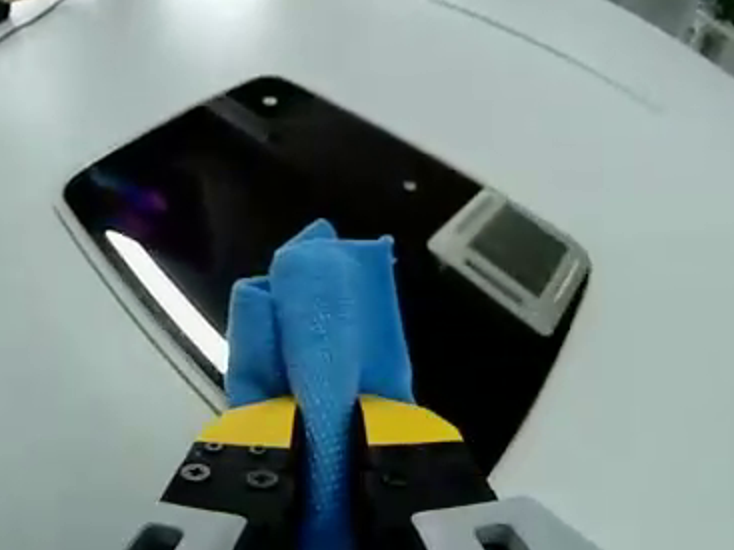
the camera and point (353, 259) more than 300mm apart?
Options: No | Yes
No
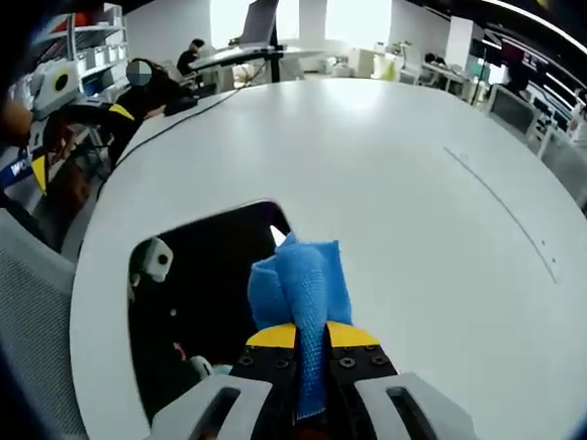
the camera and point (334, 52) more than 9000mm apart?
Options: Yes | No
No
